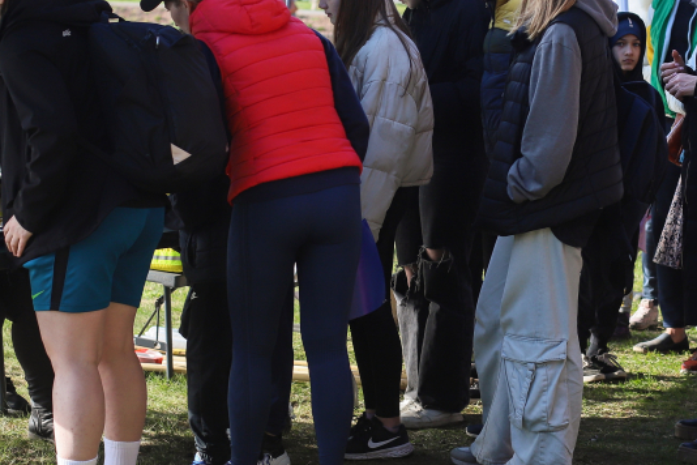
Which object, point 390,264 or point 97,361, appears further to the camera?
point 390,264

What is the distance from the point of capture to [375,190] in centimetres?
450

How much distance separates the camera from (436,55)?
4920mm

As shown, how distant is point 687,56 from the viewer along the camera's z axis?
5.48 metres

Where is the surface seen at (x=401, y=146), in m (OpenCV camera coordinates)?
(0.18, -0.30, 4.49)

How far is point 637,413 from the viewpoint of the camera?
18.1 feet

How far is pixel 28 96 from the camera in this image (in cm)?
370

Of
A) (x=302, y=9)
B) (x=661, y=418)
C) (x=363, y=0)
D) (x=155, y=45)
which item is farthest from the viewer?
(x=302, y=9)

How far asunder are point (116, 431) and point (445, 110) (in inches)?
68.8

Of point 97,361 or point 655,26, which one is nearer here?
point 97,361

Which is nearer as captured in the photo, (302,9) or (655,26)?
(655,26)

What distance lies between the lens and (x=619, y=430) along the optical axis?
17.3ft

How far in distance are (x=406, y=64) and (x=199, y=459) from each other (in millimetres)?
1531

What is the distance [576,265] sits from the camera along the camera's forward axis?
14.4 feet

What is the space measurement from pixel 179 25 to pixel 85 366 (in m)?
1.10

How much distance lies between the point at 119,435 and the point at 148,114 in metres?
1.05

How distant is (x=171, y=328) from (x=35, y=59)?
2.53 meters

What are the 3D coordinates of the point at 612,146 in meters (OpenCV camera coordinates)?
(0.90, -0.29, 4.36)

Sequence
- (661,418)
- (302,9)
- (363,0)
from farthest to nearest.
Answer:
(302,9)
(661,418)
(363,0)

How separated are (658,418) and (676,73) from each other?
162 cm

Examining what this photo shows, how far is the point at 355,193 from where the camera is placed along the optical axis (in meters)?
4.03

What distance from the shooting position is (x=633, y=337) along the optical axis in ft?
22.9

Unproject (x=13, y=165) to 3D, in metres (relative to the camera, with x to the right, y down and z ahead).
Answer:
(-0.95, -0.19, 3.79)
